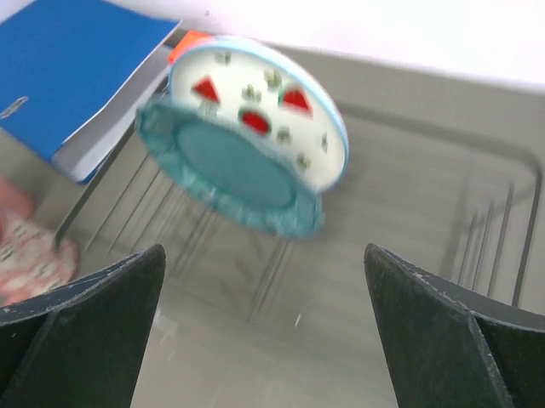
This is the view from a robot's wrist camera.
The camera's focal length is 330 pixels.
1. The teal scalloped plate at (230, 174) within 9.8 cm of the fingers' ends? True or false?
False
